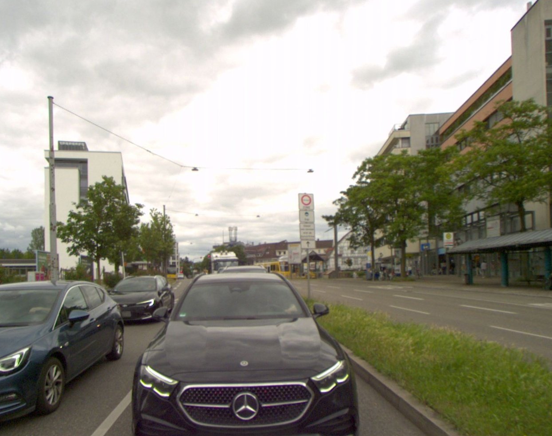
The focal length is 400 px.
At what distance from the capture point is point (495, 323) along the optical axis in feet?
40.7

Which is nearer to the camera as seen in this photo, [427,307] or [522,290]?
[427,307]

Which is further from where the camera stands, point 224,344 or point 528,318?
point 528,318

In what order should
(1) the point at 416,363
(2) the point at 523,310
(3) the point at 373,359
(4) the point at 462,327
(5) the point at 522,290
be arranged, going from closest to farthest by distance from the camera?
1. (1) the point at 416,363
2. (3) the point at 373,359
3. (4) the point at 462,327
4. (2) the point at 523,310
5. (5) the point at 522,290

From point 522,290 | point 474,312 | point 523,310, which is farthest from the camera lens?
point 522,290

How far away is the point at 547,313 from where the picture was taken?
1588 centimetres

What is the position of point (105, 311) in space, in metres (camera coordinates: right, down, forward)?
(-2.86, 1.55, 6.29)

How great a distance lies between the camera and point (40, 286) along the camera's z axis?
27239 mm

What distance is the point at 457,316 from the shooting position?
14194 mm

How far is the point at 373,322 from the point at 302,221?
589cm

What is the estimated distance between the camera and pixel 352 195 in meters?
45.3

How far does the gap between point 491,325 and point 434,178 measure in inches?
1111

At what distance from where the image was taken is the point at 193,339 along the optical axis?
12.8ft

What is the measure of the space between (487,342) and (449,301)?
1179cm

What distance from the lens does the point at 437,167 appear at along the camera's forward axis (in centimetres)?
3918

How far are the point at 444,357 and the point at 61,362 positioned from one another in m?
4.78

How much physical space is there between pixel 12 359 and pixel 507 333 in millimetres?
11033

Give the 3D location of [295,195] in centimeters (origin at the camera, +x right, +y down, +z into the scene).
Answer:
(58, -71, 1438)

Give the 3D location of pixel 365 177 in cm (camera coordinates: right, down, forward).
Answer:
(890, -390, 4406)

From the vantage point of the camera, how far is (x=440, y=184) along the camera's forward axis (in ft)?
133

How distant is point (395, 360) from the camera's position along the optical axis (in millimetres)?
5423

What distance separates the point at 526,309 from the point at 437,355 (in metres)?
13.9

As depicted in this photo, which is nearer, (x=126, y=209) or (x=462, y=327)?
(x=462, y=327)
